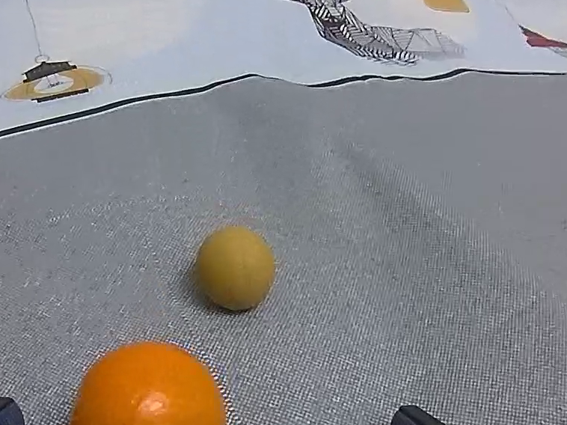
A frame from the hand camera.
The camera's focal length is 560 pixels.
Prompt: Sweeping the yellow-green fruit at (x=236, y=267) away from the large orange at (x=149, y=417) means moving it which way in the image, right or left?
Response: right

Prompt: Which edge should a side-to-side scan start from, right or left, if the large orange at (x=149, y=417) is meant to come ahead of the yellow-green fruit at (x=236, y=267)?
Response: left

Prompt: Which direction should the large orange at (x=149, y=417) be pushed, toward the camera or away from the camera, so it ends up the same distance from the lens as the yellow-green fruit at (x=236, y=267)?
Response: away from the camera

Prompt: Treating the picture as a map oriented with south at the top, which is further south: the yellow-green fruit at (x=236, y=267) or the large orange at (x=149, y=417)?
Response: the yellow-green fruit

